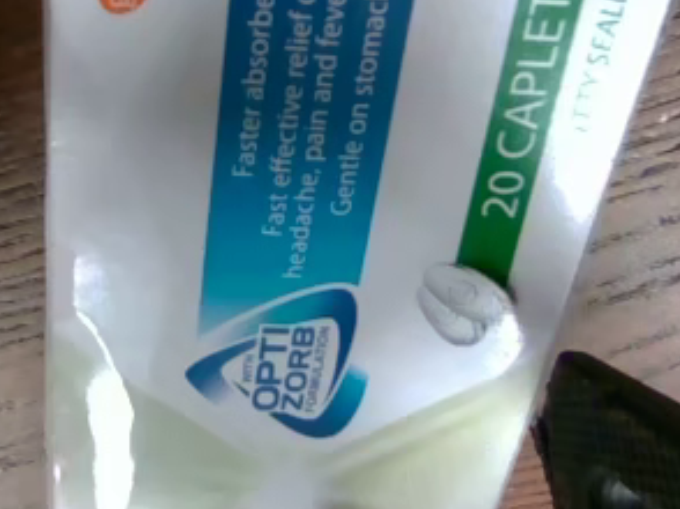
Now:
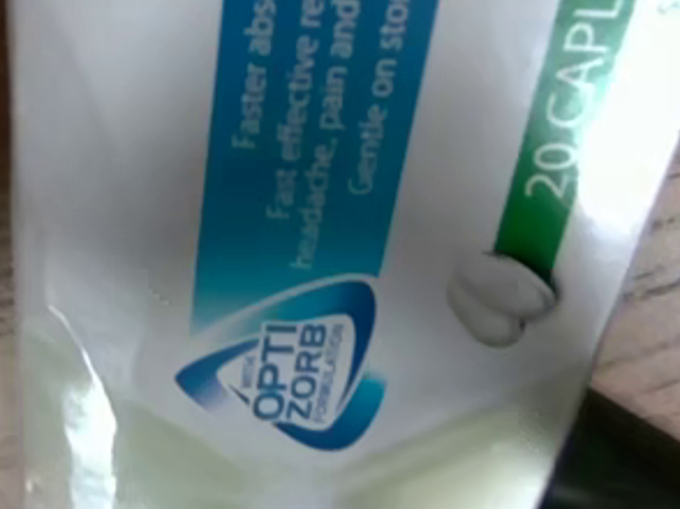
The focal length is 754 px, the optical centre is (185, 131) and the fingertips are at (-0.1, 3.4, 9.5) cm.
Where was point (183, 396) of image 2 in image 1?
[192, 389]
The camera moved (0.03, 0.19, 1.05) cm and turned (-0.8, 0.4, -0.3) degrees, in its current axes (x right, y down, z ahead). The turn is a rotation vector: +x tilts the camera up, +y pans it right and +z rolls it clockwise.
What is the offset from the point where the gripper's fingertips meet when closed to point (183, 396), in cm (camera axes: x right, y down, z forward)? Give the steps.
In image 1: (192, 389)
Lens distortion: small
Without the rotation = (192, 389) rotated by (0.8, -0.4, 0.3) degrees = (185, 377)
Disparity in y = 377 - 396 = -19 px
Pixels from centre = 377 - 131 = 246 px
Depth = (focal length * move down - pixels from centre * move ahead) / disparity = (754 * 0.19 - 246 * 1.05) / (-19) = (143.26 - 258.3) / (-19) = -115.04 / (-19) = 6.1 cm
Right of the camera = (x - centre x) * depth / focal length = (183 - 185) * 6.1 / 754 = 0.0 cm
Down from the camera = (y - centre y) * depth / focal length = (396 - 131) * 6.1 / 754 = 2.1 cm
Offset = (right, down, depth) - fingertips = (0.0, 2.1, 6.1) - (-0.1, 3.4, 9.5) = (0.1, -1.3, -3.4) cm
Is that point where the fingertips would close? no
